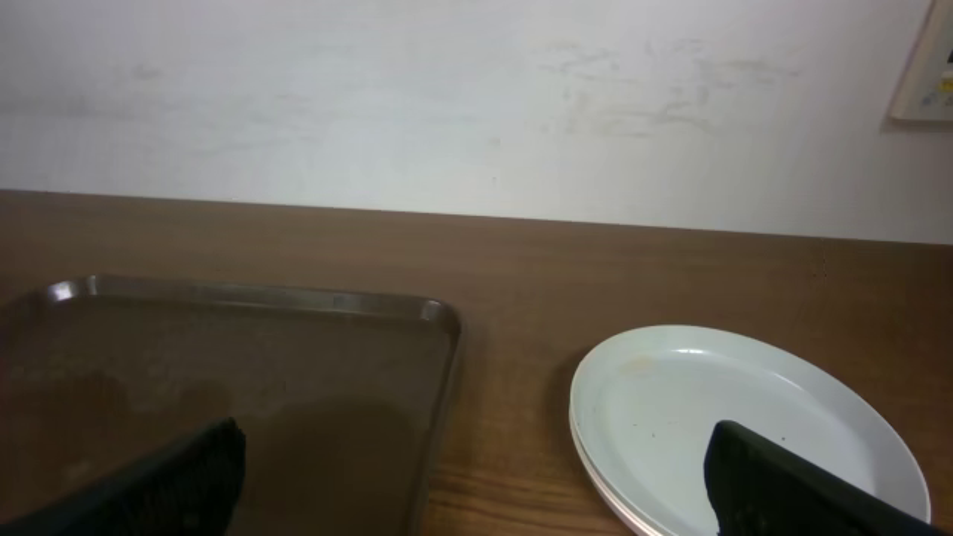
State whether the white plate at (673, 378) appears left or right of the gripper. right
Let me know the depth of the tray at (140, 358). (in meters) Leave out the unit. 0.384
lateral offset of the tray from the gripper fingers in meters? left 0.268
